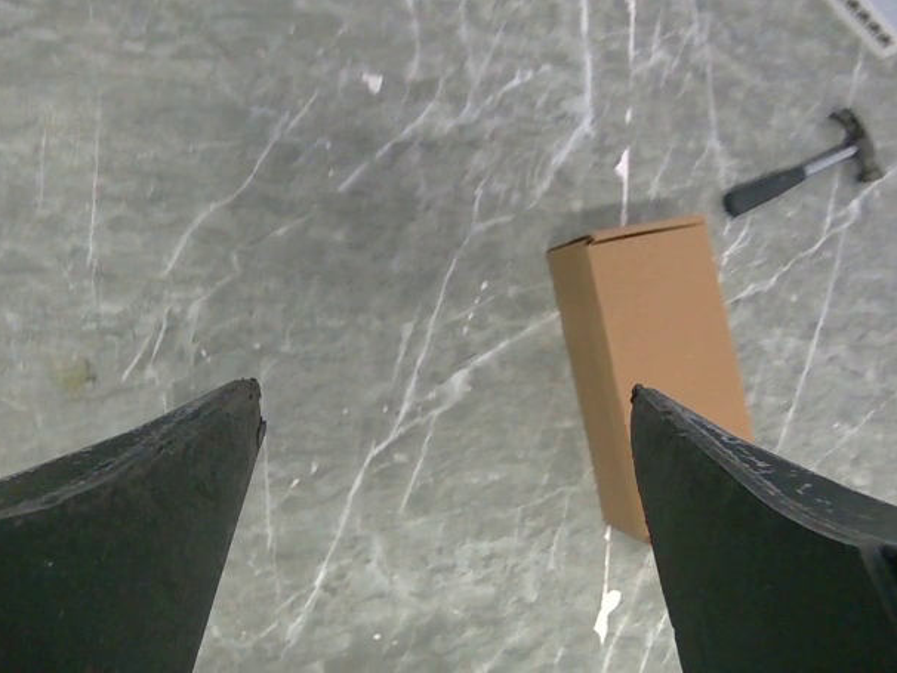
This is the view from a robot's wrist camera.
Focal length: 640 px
The horizontal offset in the image from the tool tip to the box at (647, 333) is 4 in to the right.
Only counting the approach direction, the small hammer is forward of the fingertip plane by 12 in.
The axial distance from the jaws to the box at (647, 333) is 6 in.
The left/right displacement of the small hammer relative to the tool tip is 9 in to the right.
